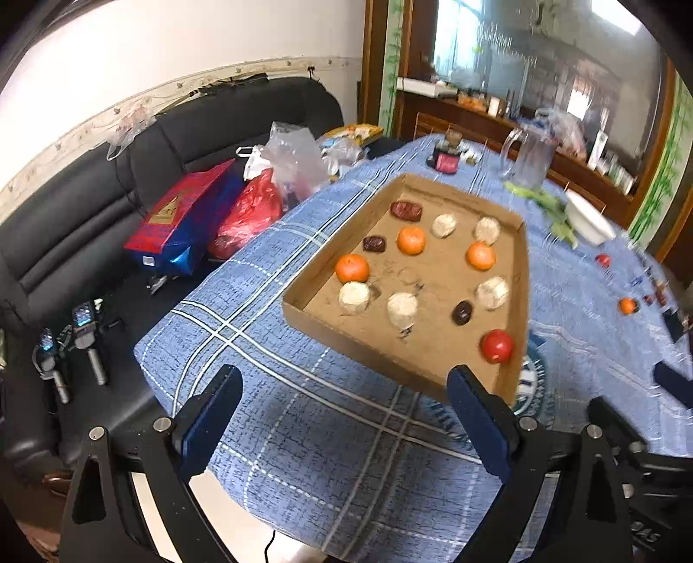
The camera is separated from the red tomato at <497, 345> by 20.2 cm.
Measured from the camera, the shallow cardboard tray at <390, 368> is 19.1 cm away.
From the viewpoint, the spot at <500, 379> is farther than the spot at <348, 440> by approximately 2.9 cm.
